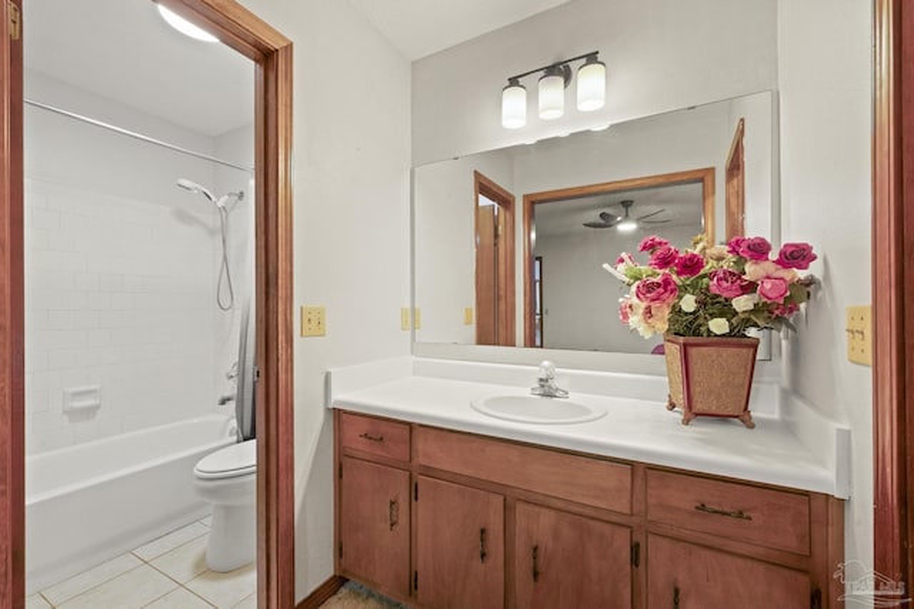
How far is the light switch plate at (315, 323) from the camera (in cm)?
150.3
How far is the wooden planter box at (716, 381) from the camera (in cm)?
113.5
